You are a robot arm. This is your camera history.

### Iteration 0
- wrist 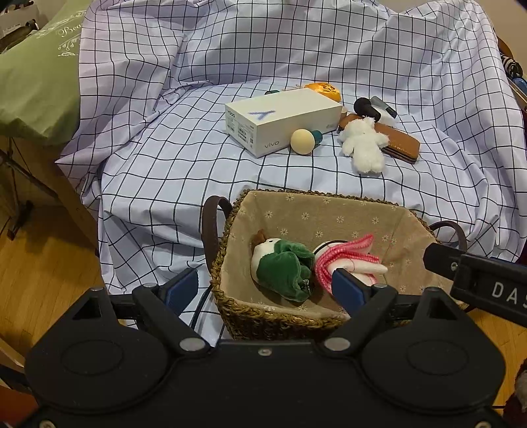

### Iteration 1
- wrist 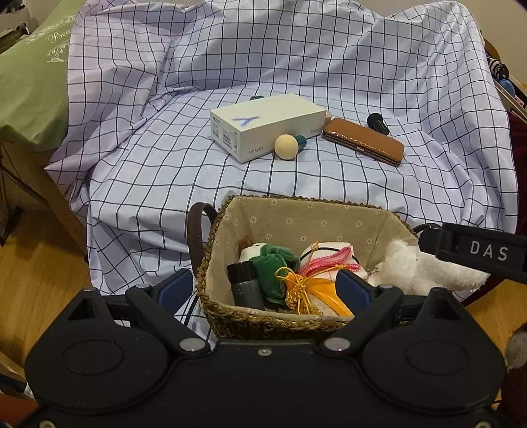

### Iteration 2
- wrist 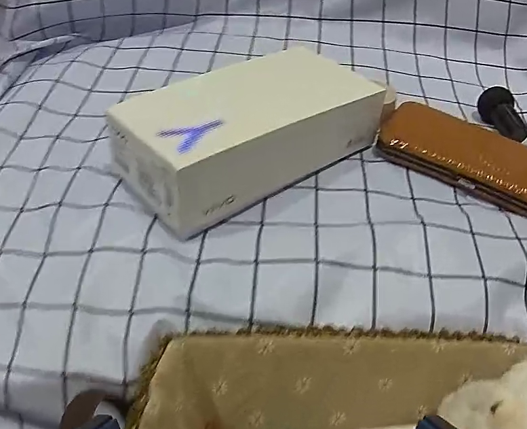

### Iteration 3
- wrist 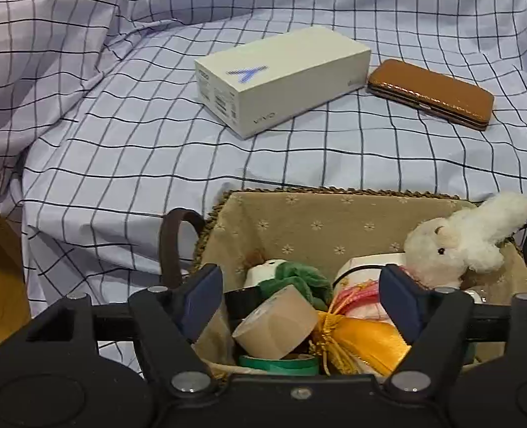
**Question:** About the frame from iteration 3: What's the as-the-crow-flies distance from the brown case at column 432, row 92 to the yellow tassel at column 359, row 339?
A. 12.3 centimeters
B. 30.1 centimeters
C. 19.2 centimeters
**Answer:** B

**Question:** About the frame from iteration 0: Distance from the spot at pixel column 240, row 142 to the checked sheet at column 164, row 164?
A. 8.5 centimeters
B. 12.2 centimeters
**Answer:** B

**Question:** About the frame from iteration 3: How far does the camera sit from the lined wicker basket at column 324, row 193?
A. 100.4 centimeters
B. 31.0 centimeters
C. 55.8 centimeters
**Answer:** B

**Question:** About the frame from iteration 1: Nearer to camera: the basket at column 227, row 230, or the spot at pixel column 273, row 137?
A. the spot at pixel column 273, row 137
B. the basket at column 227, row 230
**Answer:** B

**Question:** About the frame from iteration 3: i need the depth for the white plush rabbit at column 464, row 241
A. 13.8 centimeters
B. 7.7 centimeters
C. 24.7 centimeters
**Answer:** C

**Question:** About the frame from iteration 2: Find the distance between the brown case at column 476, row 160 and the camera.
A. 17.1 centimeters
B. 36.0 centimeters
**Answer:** B

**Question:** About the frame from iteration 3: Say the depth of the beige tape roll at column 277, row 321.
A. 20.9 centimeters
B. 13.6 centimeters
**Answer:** A

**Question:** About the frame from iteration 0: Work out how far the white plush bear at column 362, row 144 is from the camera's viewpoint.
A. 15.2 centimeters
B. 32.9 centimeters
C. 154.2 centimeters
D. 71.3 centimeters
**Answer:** B

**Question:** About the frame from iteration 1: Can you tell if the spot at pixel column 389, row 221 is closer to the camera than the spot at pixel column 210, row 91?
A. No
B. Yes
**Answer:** B

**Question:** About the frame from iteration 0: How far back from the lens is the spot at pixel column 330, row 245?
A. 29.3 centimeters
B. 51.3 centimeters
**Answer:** A

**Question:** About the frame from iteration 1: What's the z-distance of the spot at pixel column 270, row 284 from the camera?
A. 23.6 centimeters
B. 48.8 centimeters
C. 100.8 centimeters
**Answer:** A

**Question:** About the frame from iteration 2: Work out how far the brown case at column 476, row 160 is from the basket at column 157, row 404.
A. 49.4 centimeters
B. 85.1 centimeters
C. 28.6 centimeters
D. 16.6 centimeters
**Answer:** C

